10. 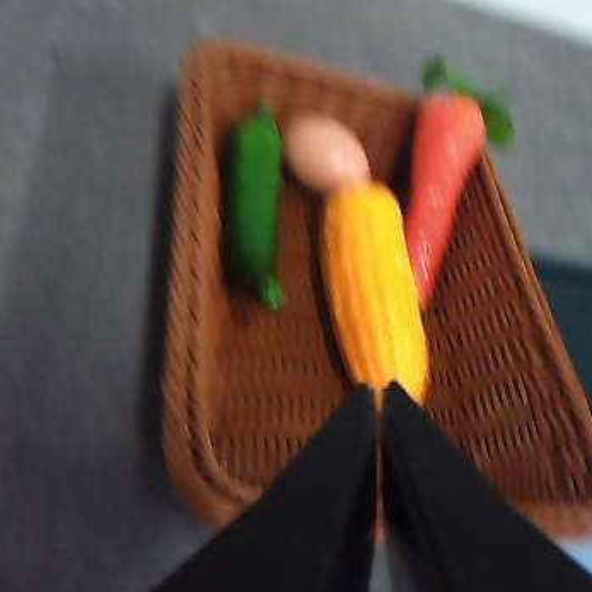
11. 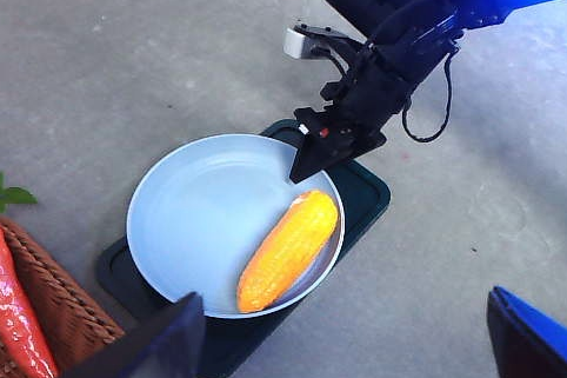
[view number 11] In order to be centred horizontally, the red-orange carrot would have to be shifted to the right.
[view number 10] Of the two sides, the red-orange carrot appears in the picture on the right.
